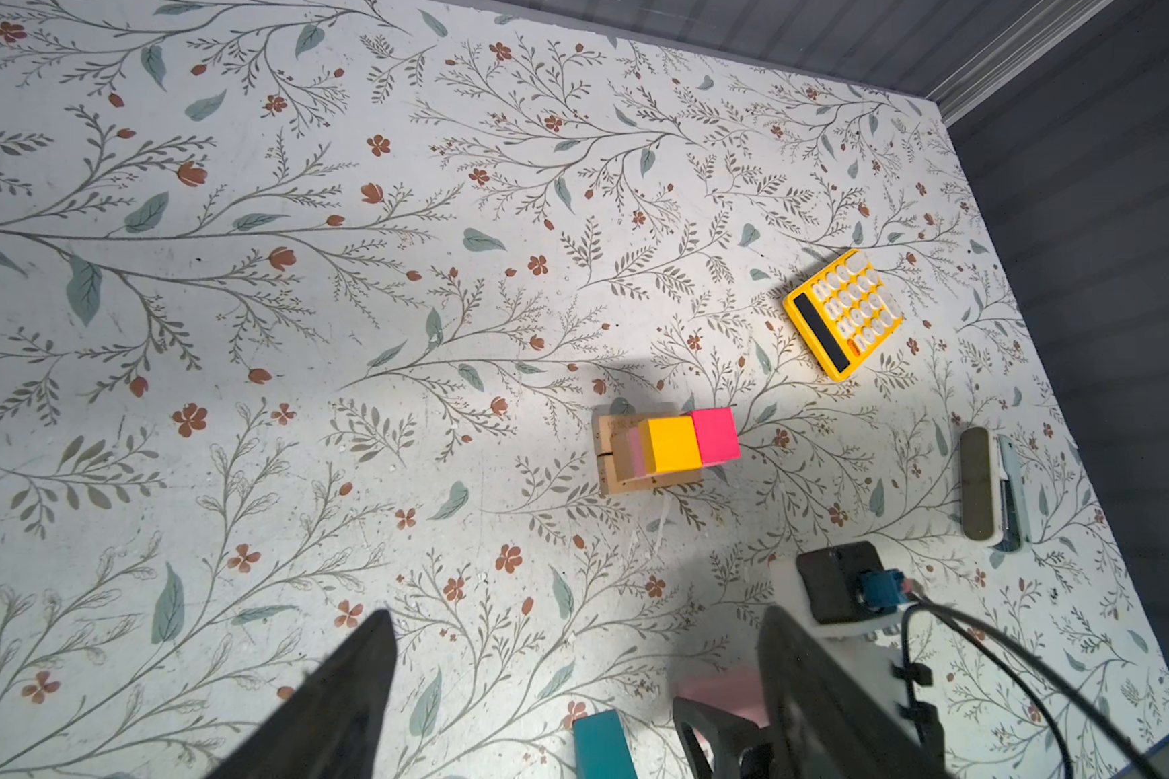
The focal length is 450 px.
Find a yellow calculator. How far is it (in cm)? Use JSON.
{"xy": [847, 315], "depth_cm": 43.0}
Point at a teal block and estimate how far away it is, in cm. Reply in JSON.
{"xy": [605, 732], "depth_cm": 27.5}
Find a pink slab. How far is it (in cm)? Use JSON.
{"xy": [712, 421], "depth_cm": 28.0}
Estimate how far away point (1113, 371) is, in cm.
51.4
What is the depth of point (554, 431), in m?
0.323
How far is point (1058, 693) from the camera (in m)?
0.406
